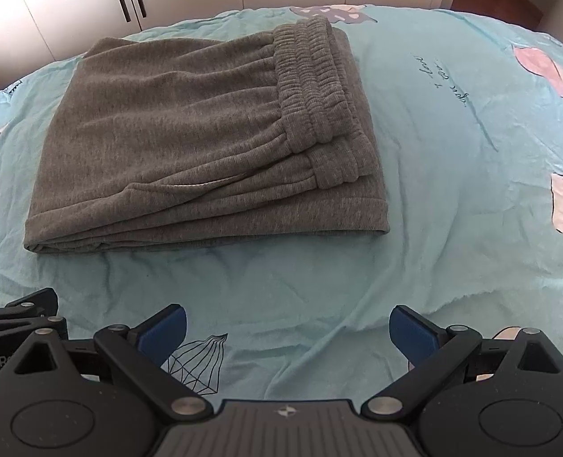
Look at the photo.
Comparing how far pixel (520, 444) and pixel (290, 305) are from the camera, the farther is pixel (290, 305).
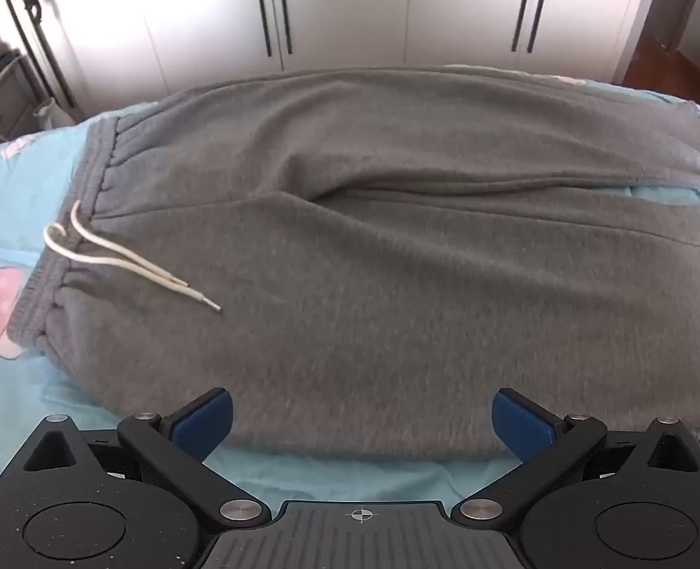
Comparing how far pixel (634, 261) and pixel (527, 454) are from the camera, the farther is pixel (634, 261).
